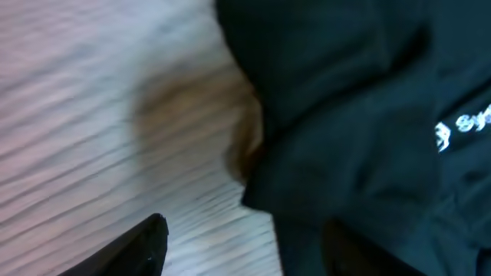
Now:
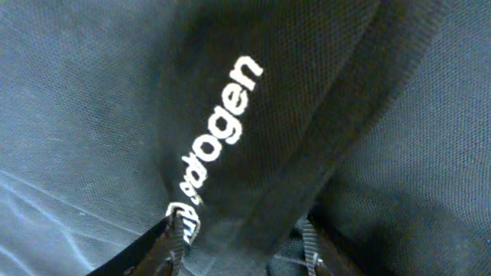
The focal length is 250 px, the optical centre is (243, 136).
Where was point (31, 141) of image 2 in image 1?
out of view
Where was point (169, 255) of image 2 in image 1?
on the gripper
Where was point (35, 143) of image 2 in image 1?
out of view
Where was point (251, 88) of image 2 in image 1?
out of view
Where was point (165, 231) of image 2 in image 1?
on the gripper
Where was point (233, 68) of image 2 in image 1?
out of view
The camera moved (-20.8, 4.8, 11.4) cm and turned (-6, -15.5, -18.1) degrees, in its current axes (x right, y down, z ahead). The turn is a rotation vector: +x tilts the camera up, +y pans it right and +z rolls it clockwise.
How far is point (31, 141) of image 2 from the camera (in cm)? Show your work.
In image 1: out of view, so can't triangulate
Depth by eye ≈ 10.3 cm
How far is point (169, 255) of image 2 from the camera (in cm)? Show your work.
In image 1: it moves with the camera, so can't triangulate
Depth by eye ≈ 8.2 cm
